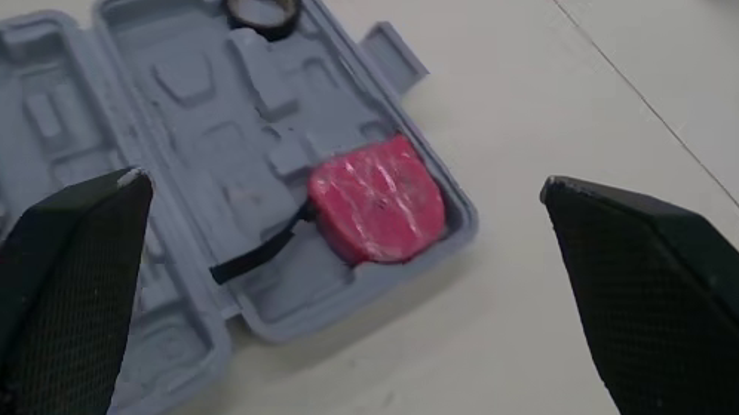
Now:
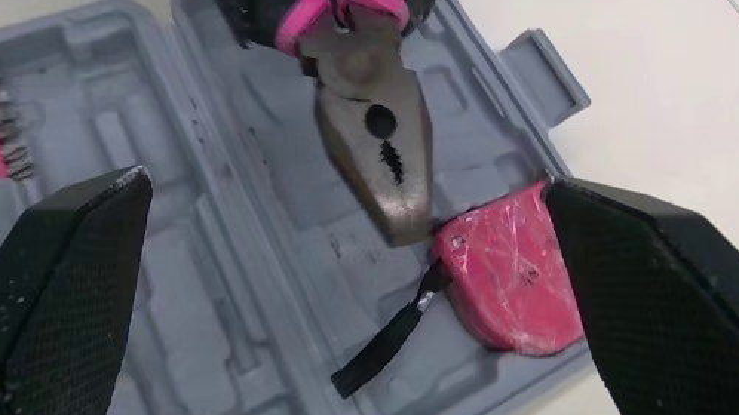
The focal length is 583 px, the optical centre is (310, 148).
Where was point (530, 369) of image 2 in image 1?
[382, 274]
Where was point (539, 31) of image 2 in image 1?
[386, 23]
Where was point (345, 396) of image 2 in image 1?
[220, 283]
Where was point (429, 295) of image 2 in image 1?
[301, 222]
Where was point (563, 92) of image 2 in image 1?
[408, 67]
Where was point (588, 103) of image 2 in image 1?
[427, 73]
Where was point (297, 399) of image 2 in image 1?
[188, 301]
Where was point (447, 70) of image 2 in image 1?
[321, 60]
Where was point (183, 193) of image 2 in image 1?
[99, 154]
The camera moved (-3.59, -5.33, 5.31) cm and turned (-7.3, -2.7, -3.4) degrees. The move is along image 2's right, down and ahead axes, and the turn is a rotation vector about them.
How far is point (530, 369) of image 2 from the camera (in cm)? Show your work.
Same point in image 1: (382, 274)
Lens distortion: small
Corrected for the turn = (382, 274) rotated by (7.3, 2.7, 3.4) degrees = (403, 203)
Disparity in y = 203 − 369 = -166 px
Pixels from centre = 203 − 148 = 55 px
Depth = (focal length × move down − pixels from centre × move ahead) / disparity = (583 × (-5.33) − 55 × 5.31) / (-166) = (-3107.39 − 292.05) / (-166) = -3399.44 / (-166) = 20.5 cm
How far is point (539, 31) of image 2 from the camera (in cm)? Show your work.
Same point in image 1: (386, 23)
Lens distortion: small
Corrected for the turn = (386, 23) rotated by (7.3, 2.7, 3.4) degrees = (427, -53)
Disparity in x = 427 − 539 = -112 px
Pixels from centre = 427 − 310 = 117 px
Depth = (focal length × move right − pixels from centre × move ahead) / disparity = (583 × (-3.59) − 117 × 5.31) / (-112) = (-2092.97 − 621.27) / (-112) = -2714.24 / (-112) = 24.2 cm
